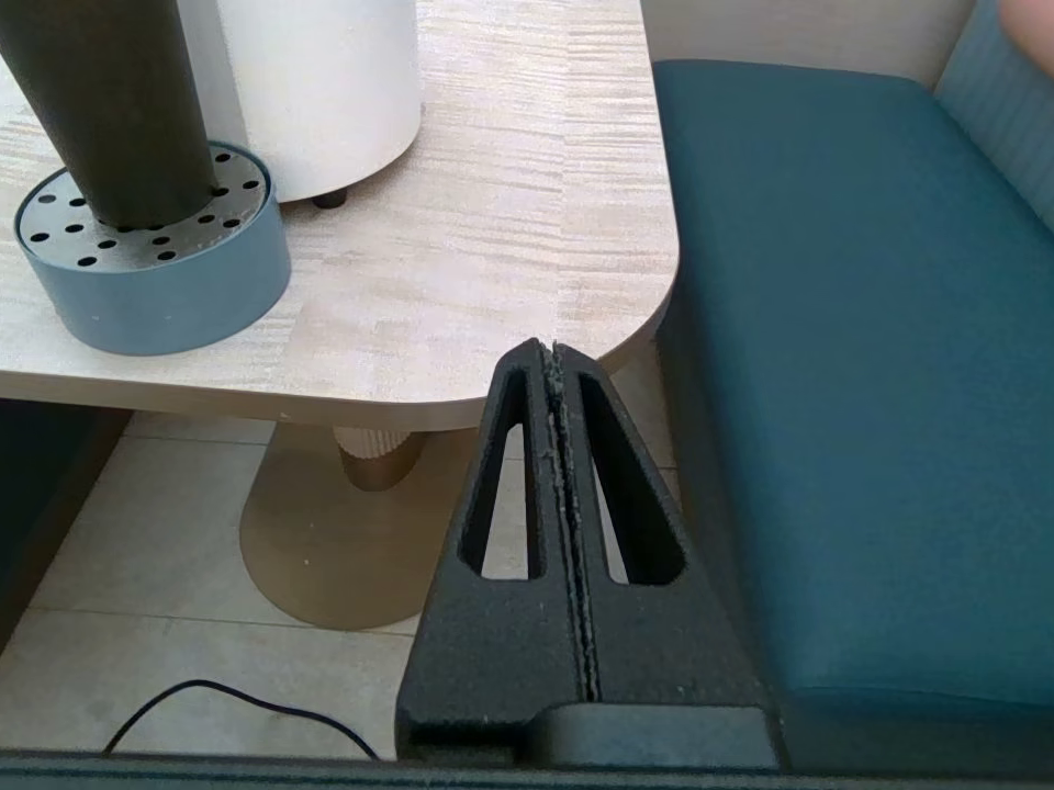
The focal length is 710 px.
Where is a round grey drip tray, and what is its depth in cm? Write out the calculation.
Pixel: (158, 289)
Endpoints: (38, 275), (282, 231)
Size in pixels = √((282 - 38)² + (275 - 231)²) = 248 px
True size ≈ 11.1 cm
Depth = focal length × true size / size in pixels = 710 × 11.1 / 248 = 31.8 cm
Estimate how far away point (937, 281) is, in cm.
86.5
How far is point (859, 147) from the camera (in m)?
1.091
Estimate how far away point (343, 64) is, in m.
0.374
